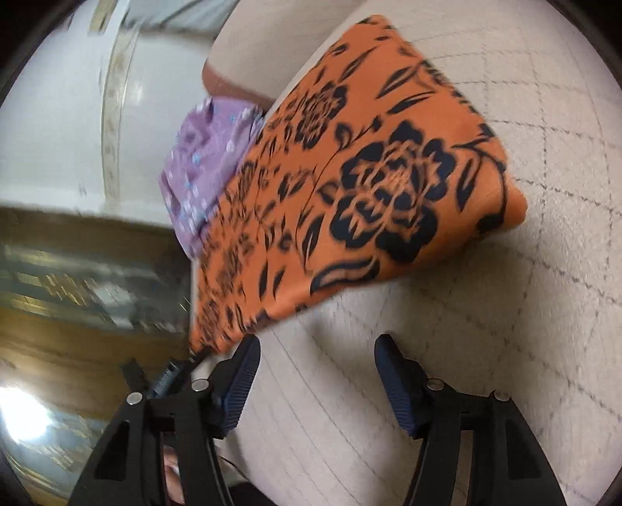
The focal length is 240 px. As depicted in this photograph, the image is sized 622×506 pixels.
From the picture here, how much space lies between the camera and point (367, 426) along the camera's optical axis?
0.385 feet

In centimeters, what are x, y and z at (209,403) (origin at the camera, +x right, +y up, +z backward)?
(-3.8, -4.8, -7.0)

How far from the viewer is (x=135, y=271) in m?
0.82

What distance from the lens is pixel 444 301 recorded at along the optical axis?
0.316 ft

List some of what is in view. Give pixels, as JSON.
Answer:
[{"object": "wooden floor", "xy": [78, 343]}]

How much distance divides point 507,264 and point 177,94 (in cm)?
83.2

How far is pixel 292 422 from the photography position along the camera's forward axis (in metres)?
0.18

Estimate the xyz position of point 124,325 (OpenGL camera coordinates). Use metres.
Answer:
(-0.785, -0.220, -0.724)

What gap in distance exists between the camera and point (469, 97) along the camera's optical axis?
8.9 cm

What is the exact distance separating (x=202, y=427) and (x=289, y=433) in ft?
0.54

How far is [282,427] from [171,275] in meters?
0.97

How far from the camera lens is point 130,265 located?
815mm

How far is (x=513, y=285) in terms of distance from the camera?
2.74 inches

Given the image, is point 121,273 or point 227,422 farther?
point 121,273

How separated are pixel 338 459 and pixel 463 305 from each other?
0.443ft

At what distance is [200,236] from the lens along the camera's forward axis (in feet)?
1.57

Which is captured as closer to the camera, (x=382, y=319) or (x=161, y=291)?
(x=382, y=319)

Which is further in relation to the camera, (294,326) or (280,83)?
(280,83)
